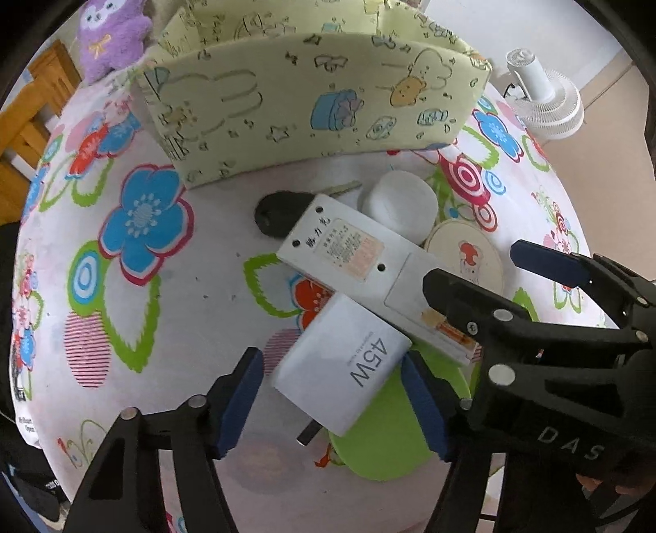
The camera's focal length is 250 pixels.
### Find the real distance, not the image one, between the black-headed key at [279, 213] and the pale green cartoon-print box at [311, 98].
7.1 centimeters

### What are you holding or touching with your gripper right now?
I don't seem to be holding anything, though a white 45W charger sits between my jaws.

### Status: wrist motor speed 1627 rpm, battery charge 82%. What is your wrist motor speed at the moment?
1627 rpm

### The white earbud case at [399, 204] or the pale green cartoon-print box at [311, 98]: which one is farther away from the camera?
The white earbud case

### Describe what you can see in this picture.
A flower-patterned cloth covers a round surface holding a key, white electronic items, round objects and a pale yellow-green container with cartoon prints, with a purple plush toy and a small white fan nearby.

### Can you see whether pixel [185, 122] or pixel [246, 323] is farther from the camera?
Pixel [246, 323]

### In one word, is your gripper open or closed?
Open

